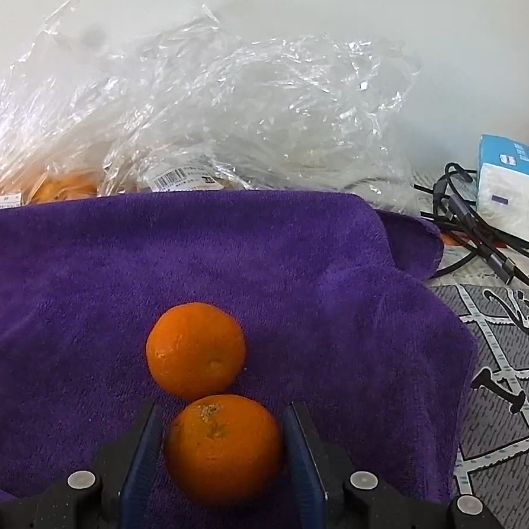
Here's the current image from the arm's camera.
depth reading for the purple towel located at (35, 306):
21 cm
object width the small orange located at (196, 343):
4 cm
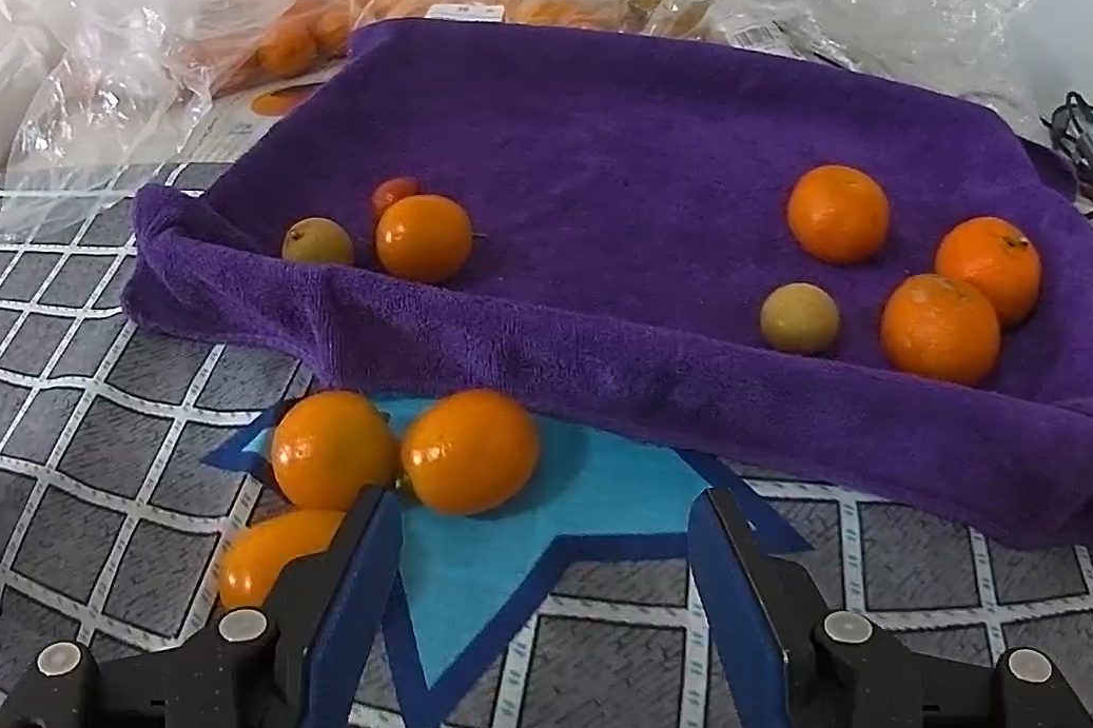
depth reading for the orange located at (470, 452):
16 cm
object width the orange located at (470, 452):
4 cm
